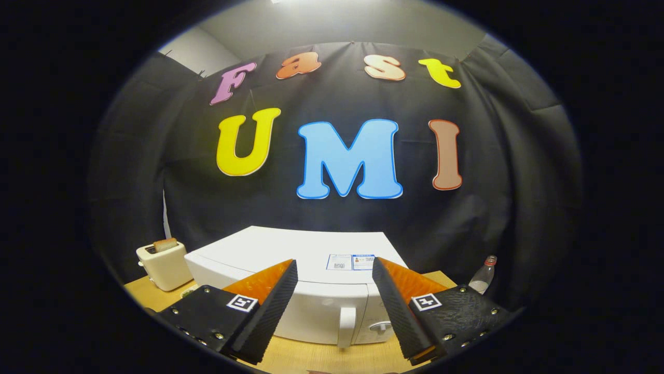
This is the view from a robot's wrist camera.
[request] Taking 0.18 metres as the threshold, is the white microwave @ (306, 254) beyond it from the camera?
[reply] yep
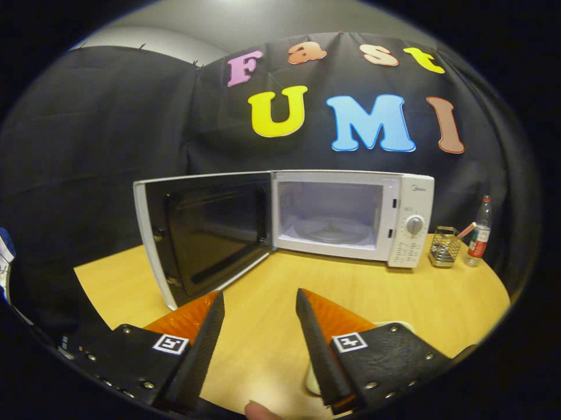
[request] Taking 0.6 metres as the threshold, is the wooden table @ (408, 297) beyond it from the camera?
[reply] nope
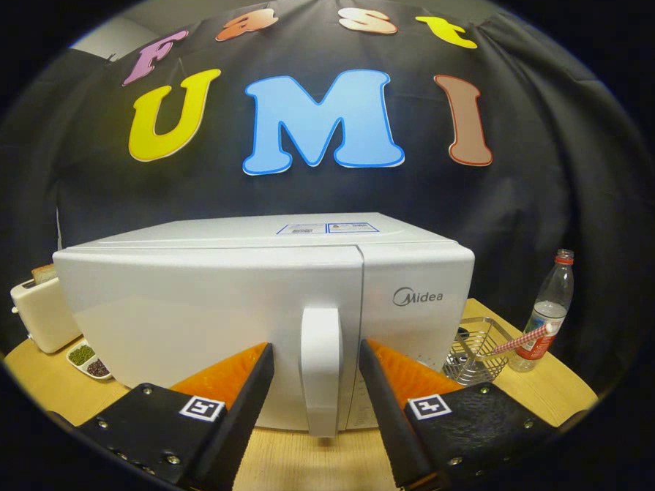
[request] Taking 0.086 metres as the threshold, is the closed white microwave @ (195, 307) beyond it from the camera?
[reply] yep
